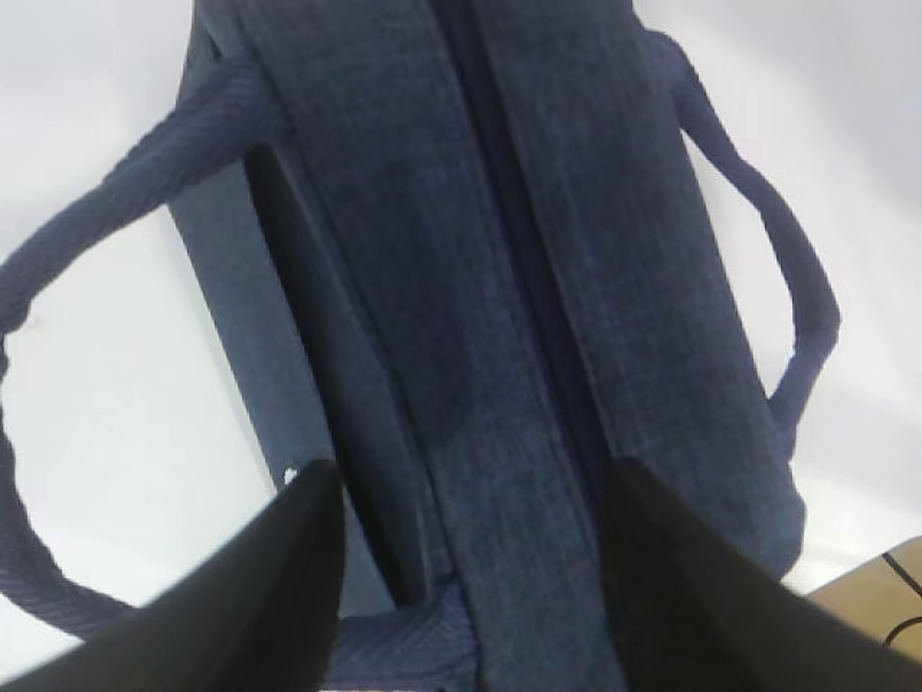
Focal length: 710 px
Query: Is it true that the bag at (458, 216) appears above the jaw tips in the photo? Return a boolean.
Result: True.
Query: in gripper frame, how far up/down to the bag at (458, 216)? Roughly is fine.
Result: For the arm to point straight at the bag at (458, 216), its up/down shift in the gripper's own frame is 4 cm up.
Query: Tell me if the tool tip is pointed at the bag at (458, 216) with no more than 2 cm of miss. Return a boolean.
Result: False
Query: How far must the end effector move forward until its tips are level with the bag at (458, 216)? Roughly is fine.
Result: Ignoring sideways offset, the bag at (458, 216) is ahead of the fingertips along the gripper's axis by 4 cm.
